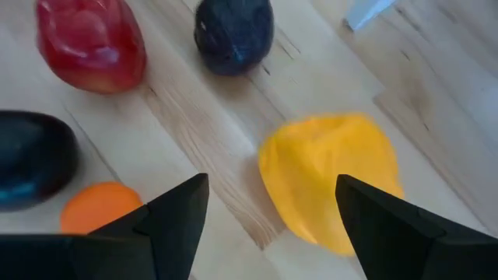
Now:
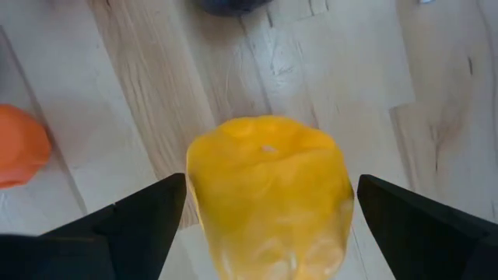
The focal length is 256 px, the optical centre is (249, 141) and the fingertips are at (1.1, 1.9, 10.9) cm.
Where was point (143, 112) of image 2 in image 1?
[204, 163]
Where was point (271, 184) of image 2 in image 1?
[333, 148]
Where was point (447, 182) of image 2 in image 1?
[440, 135]
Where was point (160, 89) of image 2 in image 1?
[210, 141]
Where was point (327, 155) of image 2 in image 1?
[358, 123]
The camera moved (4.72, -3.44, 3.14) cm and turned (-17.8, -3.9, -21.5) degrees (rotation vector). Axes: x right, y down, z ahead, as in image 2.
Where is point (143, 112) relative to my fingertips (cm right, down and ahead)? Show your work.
Same point in image 1: (204, 163)
Lens distortion: small
Corrected for the turn = (204, 163) rotated by (17.8, 3.9, 21.5) degrees = (230, 69)
Disparity in x = 230 - 143 = 87 px
Pixels from centre = 230 - 249 = -19 px
Depth = (focal length · move right - pixels from centre · move ahead) / disparity = (256 · 4.72 - (-19) · 3.14) / 87 = (1208.32 - (-59.66)) / 87 = 1267.98 / 87 = 14.6 cm
Right of the camera = (x - centre x) · depth / focal length = (143 - 249) · 14.6 / 256 = -6.0 cm
Down from the camera = (y - centre y) · depth / focal length = (112 - 141) · 14.6 / 256 = -1.7 cm
Offset = (right, down, depth) - fingertips = (-6.0, -1.7, 14.6) - (1.1, 1.9, 10.9) = (-7.1, -3.6, 3.7) cm
Between the fingers? no
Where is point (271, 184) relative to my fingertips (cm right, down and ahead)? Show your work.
Same point in image 1: (333, 148)
Lens distortion: small
Corrected for the turn = (333, 148) rotated by (17.8, 3.9, 21.5) degrees = (361, 104)
Disparity in x = 361 - 271 = 90 px
Pixels from centre = 361 - 249 = 112 px
Depth = (focal length · move right - pixels from centre · move ahead) / disparity = (256 · 4.72 - 112 · 3.14) / 90 = (1208.32 - 351.68) / 90 = 856.64 / 90 = 9.5 cm
Right of the camera = (x - centre x) · depth / focal length = (271 - 249) · 9.5 / 256 = 0.8 cm
Down from the camera = (y - centre y) · depth / focal length = (184 - 141) · 9.5 / 256 = 1.6 cm
Offset = (right, down, depth) - fingertips = (0.8, 1.6, 9.5) - (1.1, 1.9, 10.9) = (-0.3, -0.3, -1.4) cm
Between the fingers? yes
